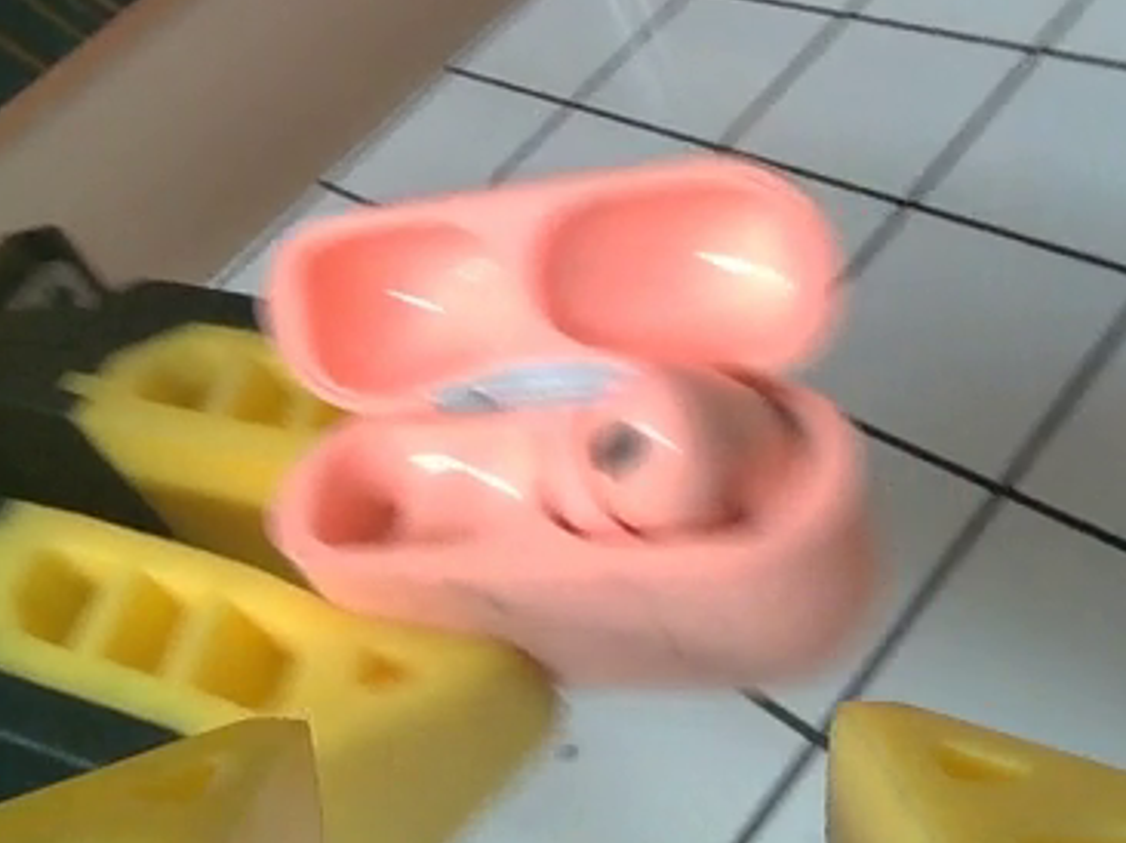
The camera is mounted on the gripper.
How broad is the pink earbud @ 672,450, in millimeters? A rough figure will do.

14mm

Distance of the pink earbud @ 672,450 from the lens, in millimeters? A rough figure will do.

103mm

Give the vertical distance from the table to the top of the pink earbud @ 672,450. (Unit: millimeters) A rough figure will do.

269mm

